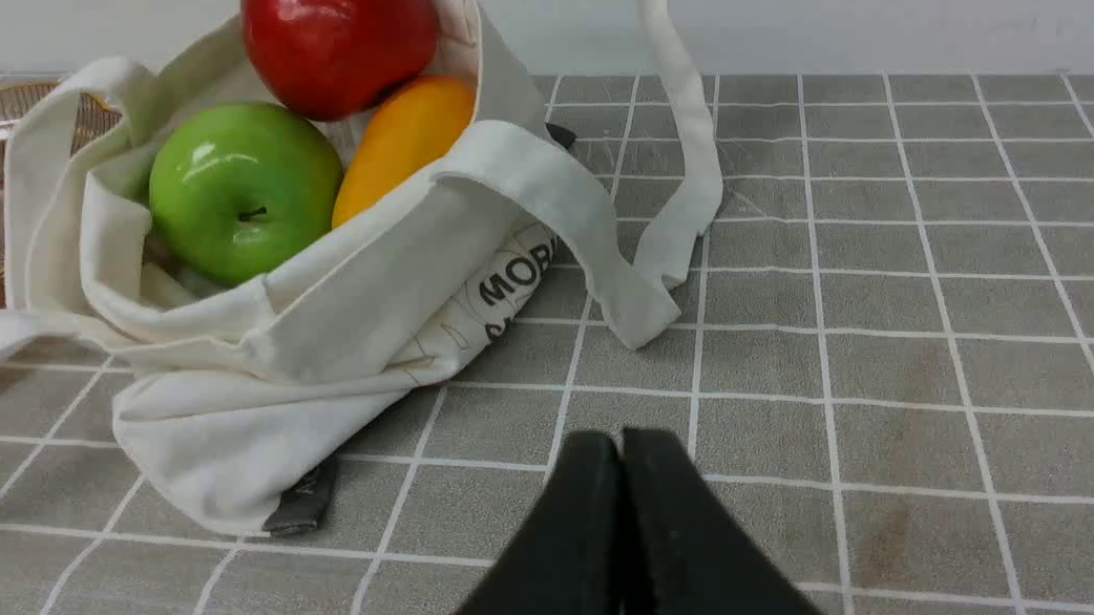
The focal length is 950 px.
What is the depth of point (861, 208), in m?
0.452
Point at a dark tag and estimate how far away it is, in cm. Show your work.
Pixel: (301, 505)
Opposite edges: (284, 537), (334, 458)
Span in pixels = sqrt((334 - 284)**2 + (537 - 458)**2) = 93 px
Real span ~ 3.3 cm
Distance = focal length * real span / span in pixels = 950 * 3.3 / 93 = 33.7 cm
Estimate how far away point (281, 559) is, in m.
0.305
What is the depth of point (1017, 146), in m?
0.488
